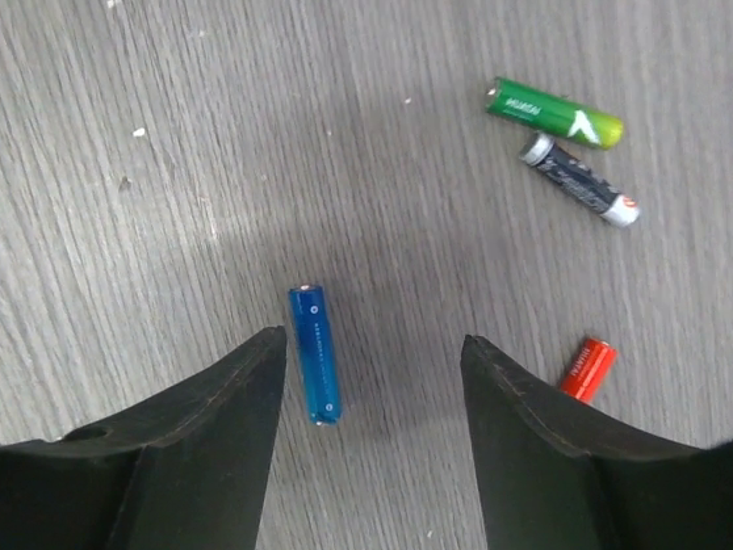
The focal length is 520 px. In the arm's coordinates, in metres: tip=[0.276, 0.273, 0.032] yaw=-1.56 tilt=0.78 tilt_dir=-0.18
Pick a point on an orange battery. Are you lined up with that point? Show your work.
Orange battery: pixel (597, 356)
Spot straight below the gripper: (364, 331)
Gap right in the image ≈ 0.076 m
Gap up in the image ≈ -0.009 m
Image right, in the arm's axes = (cos(yaw), sin(yaw)) = (cos(-1.56), sin(-1.56)) = (0.011, -1.000)
Image up, in the arm's axes = (-sin(yaw), cos(yaw)) = (1.000, 0.011)
Move = gap right × image right + gap up × image up = 0.076 × (0.011, -1.000) + (-0.009) × (1.000, 0.011) = (-0.008, -0.076) m
New position = tip + move = (0.276, 0.273) + (-0.008, -0.076) = (0.268, 0.197) m
Length of the move = √((-0.008)² + (-0.076)²) = 0.076 m
Lined up (within 0.02 m)? 0.076 ≥ 0.02, so no
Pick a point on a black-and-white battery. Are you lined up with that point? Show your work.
Black-and-white battery: pixel (541, 152)
Spot straight below the gripper: (364, 331)
Gap right in the image ≈ 0.052 m
Gap up in the image ≈ 0.055 m
Image right, in the arm's axes = (cos(yaw), sin(yaw)) = (cos(-1.56), sin(-1.56)) = (0.011, -1.000)
Image up, in the arm's axes = (-sin(yaw), cos(yaw)) = (1.000, 0.011)
Move = gap right × image right + gap up × image up = 0.052 × (0.011, -1.000) + 0.055 × (1.000, 0.011) = (0.056, -0.051) m
New position = tip + move = (0.276, 0.273) + (0.056, -0.051) = (0.332, 0.222) m
Length of the move = √(0.056² + (-0.051)²) = 0.076 m
Lined up (within 0.02 m)? 0.076 ≥ 0.02, so no
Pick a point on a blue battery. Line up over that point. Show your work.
Blue battery: pixel (314, 336)
Spot straight below the gripper: (364, 331)
Gap right in the image ≈ -0.016 m
Gap up in the image ≈ 0.001 m
Image right, in the arm's axes = (cos(yaw), sin(yaw)) = (cos(-1.56), sin(-1.56)) = (0.011, -1.000)
Image up, in the arm's axes = (-sin(yaw), cos(yaw)) = (1.000, 0.011)
Move = gap right × image right + gap up × image up = -0.016 × (0.011, -1.000) + 0.001 × (1.000, 0.011) = (0.001, 0.016) m
New position = tip + move = (0.276, 0.273) + (0.001, 0.016) = (0.277, 0.289) m
Length of the move = √(0.001² + 0.016²) = 0.016 m
Lined up already (within 0.02 m)? 0.016 < 0.02, so yes
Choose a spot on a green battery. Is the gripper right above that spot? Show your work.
Green battery: pixel (512, 100)
Spot straight below the gripper: (364, 331)
Gap right in the image ≈ 0.042 m
Gap up in the image ≈ 0.071 m
Image right, in the arm's axes = (cos(yaw), sin(yaw)) = (cos(-1.56), sin(-1.56)) = (0.011, -1.000)
Image up, in the arm's axes = (-sin(yaw), cos(yaw)) = (1.000, 0.011)
Move = gap right × image right + gap up × image up = 0.042 × (0.011, -1.000) + 0.071 × (1.000, 0.011) = (0.071, -0.041) m
New position = tip + move = (0.276, 0.273) + (0.071, -0.041) = (0.347, 0.232) m
Length of the move = √(0.071² + (-0.041)²) = 0.082 m
Lined up (within 0.02 m)? 0.082 ≥ 0.02, so no
